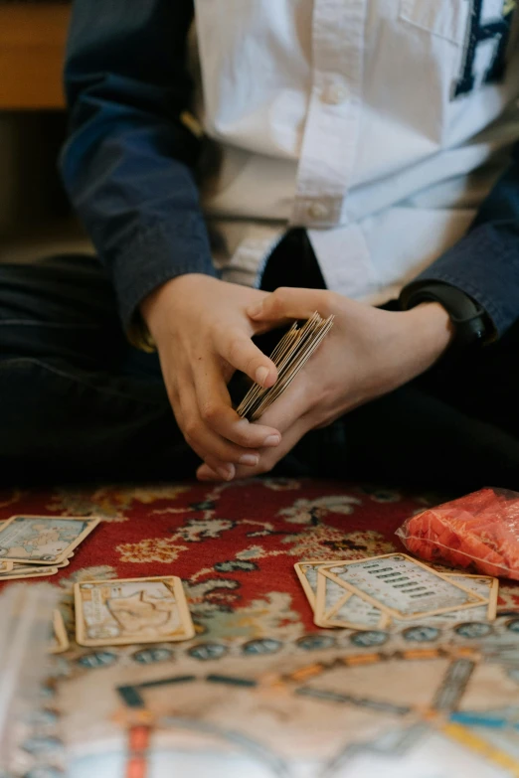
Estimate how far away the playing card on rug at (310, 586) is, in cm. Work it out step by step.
Endpoints: (328, 561), (311, 609)
Actual size ≈ 4.1 cm
Size in the image = √((328 - 311)² + (609 - 561)²) = 51 px
Focal length ≈ 770 px
Distance = focal length · actual size / size in the image = 770 · 4.1 / 51 = 61.9 cm
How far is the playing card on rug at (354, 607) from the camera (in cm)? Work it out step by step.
Endpoints: (317, 575), (390, 624)
Actual size ≈ 6.5 cm
Size in the image = √((390 - 317)² + (624 - 575)²) = 88 px
Distance = focal length · actual size / size in the image = 770 · 6.5 / 88 = 56.9 cm
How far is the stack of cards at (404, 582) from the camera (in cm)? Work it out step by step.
Endpoints: (306, 598), (499, 584)
Actual size ≈ 15.0 cm
Size in the image = √((499 - 306)² + (598 - 584)²) = 194 px
Distance = focal length · actual size / size in the image = 770 · 15.0 / 194 = 59.5 cm
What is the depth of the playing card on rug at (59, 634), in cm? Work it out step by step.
Endpoints: (59, 609), (55, 654)
Actual size ≈ 3.0 cm
Size in the image = √((59 - 55)² + (654 - 609)²) = 45 px
Distance = focal length · actual size / size in the image = 770 · 3.0 / 45 = 51.3 cm
